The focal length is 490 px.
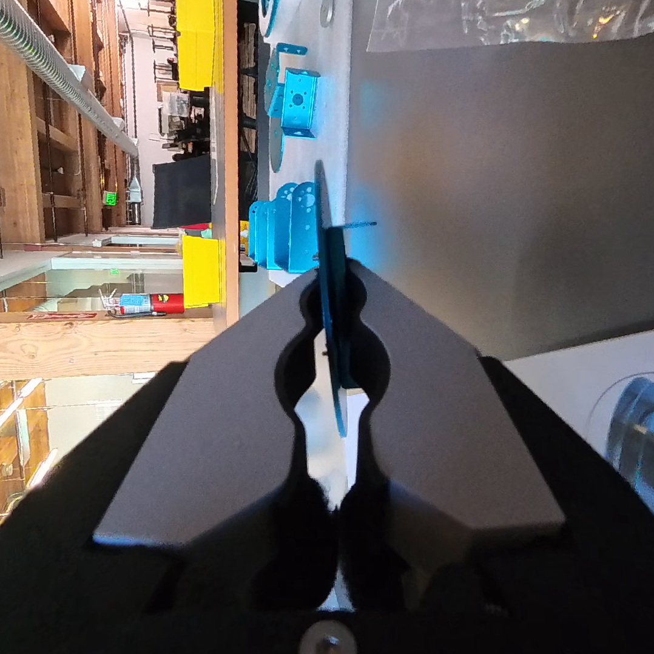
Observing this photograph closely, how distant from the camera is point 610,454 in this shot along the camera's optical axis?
4.71 inches

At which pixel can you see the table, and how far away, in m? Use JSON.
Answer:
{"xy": [640, 185], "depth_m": 0.109}

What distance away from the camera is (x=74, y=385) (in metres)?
4.686

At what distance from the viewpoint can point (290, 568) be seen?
0.107 metres

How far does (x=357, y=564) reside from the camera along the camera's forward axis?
111mm

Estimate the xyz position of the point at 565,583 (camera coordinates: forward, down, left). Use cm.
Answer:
(6.0, 3.1, -2.9)

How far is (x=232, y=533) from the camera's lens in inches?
2.62

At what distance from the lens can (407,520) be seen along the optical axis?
69 mm

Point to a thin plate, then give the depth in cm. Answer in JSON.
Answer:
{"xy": [334, 317], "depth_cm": 12.2}

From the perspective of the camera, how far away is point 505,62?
154 millimetres

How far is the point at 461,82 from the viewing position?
0.585ft

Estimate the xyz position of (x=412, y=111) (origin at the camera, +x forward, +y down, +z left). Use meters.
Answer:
(0.219, -0.098, -0.040)
